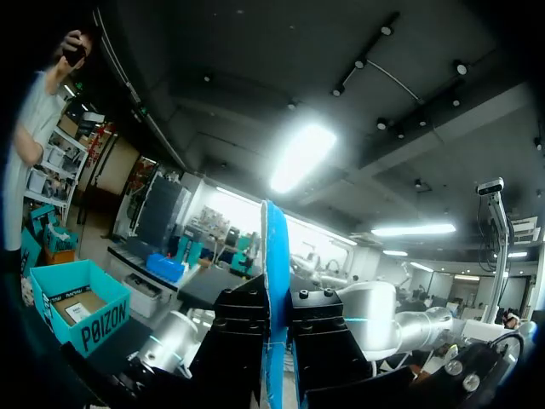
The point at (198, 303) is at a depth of 42.3in.
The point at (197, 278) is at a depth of 59.6in.
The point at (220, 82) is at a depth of 88.0in.
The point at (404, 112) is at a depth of 64.0in.
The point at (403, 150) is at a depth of 74.2in.
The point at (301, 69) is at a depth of 67.0in.
